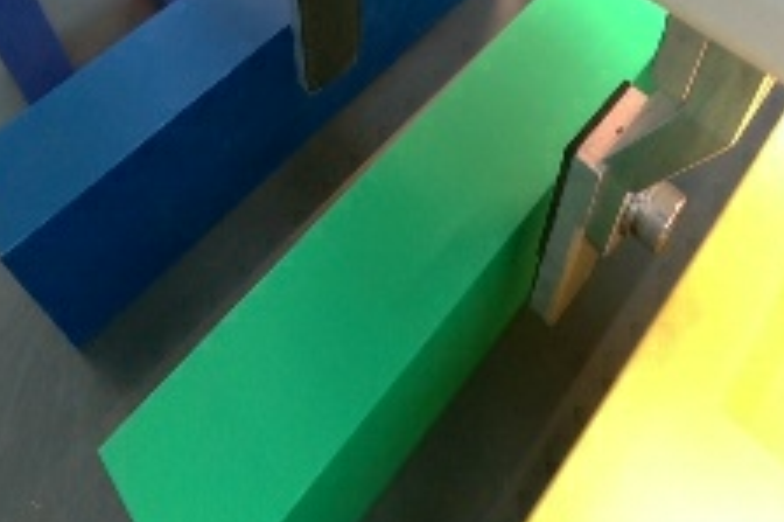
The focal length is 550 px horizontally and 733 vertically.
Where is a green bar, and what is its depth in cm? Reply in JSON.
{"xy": [257, 457], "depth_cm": 11.0}
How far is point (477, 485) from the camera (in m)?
0.14
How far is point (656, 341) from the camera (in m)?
0.10
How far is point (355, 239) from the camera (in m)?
0.13
